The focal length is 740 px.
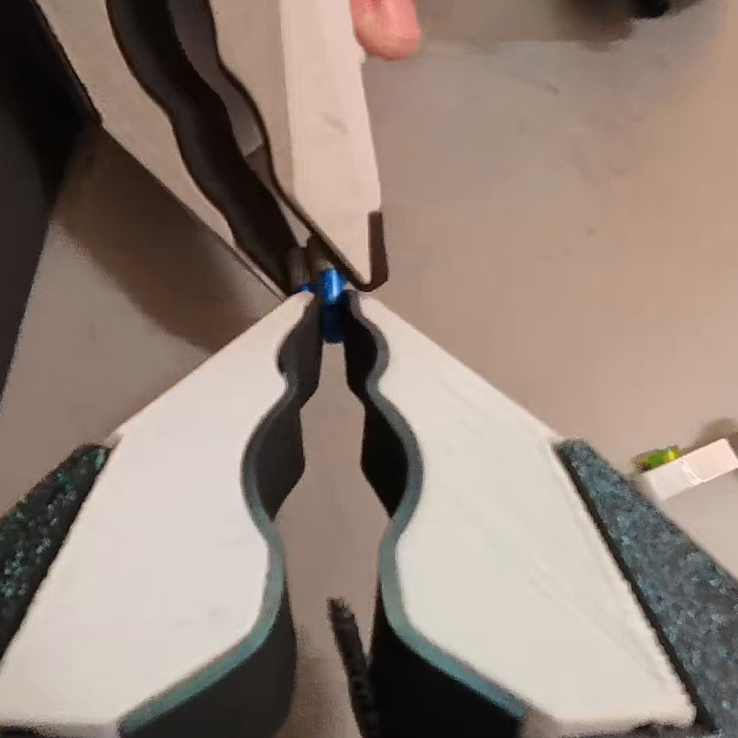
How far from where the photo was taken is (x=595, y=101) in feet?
0.724

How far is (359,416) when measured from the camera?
194 millimetres

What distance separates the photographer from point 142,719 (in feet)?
0.206

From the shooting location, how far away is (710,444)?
0.604ft

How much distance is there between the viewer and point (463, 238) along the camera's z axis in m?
0.208

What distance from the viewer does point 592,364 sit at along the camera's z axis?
0.198 meters
